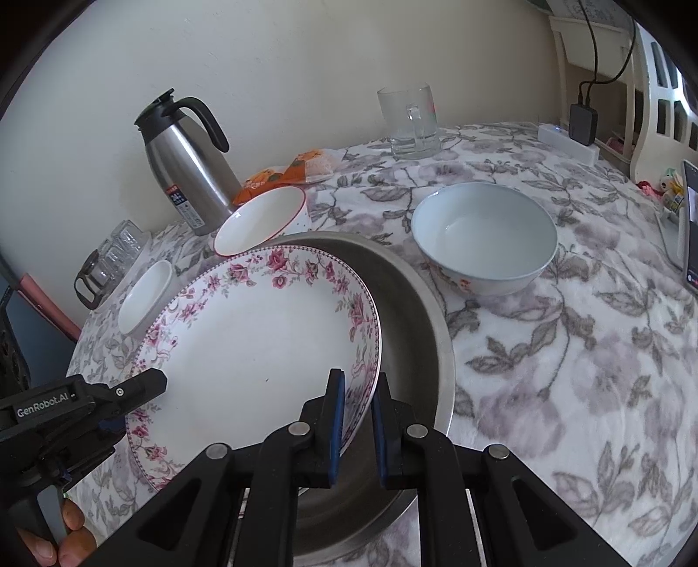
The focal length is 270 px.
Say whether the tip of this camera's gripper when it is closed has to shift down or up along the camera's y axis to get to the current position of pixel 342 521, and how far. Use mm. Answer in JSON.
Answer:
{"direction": "down", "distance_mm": 63}

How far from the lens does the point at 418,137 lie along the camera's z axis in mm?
325

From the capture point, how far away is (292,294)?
18.4cm

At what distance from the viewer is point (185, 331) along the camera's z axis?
0.596 feet

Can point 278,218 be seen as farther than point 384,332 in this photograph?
Yes

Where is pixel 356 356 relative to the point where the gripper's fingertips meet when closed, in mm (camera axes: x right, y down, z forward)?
(0, -11, 9)

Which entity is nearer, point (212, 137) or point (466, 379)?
point (466, 379)

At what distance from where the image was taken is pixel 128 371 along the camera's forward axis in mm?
282

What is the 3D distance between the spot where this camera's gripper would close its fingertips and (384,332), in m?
0.050

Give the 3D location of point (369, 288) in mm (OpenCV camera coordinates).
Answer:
(11, -13, 183)

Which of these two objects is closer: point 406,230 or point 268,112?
point 406,230

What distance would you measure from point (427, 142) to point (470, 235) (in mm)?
223

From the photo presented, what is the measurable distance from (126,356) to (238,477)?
1.326 ft

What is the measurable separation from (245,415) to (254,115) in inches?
21.40

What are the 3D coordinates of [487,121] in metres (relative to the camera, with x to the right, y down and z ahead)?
(0.285, -0.397, 0.417)

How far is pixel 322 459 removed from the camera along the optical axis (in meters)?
0.068

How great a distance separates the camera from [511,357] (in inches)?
6.43

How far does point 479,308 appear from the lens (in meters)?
0.193

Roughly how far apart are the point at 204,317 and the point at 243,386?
0.239 feet

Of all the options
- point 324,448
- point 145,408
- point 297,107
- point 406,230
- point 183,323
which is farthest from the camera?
point 297,107

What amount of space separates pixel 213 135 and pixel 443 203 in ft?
1.133

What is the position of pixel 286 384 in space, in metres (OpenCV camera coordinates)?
(-0.039, 0.045, 0.148)

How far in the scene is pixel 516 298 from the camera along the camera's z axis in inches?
7.33

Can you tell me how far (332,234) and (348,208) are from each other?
0.139m

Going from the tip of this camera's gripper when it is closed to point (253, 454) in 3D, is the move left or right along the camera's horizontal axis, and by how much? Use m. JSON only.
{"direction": "left", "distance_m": 0.032}

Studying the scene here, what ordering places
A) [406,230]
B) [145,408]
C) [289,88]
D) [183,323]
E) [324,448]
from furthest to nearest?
[289,88], [406,230], [183,323], [145,408], [324,448]

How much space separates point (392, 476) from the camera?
63 millimetres
